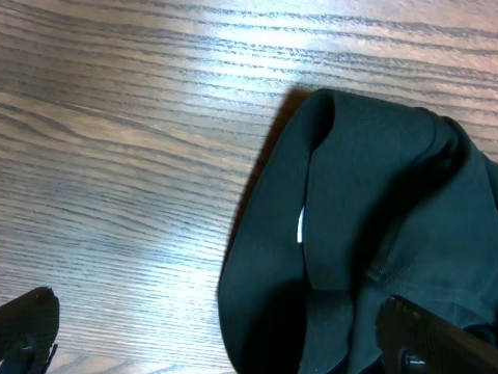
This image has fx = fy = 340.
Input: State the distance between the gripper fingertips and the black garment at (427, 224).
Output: 5.7 in
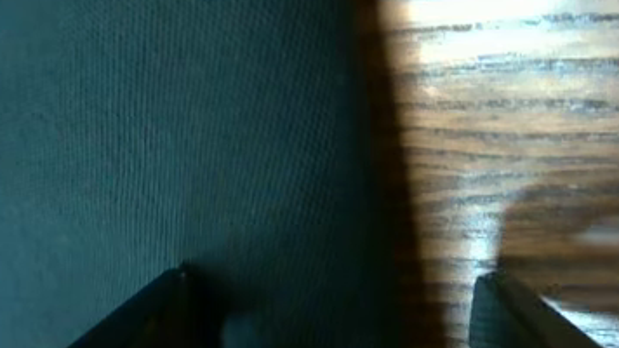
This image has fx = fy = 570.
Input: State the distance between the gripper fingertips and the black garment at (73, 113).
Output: 2.2 in
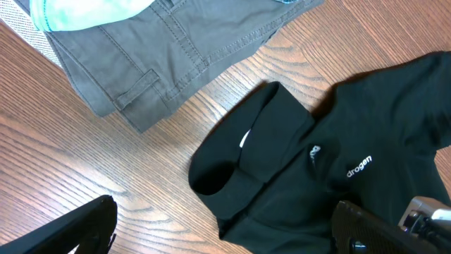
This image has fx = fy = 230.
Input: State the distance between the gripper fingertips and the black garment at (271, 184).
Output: 8.7 in
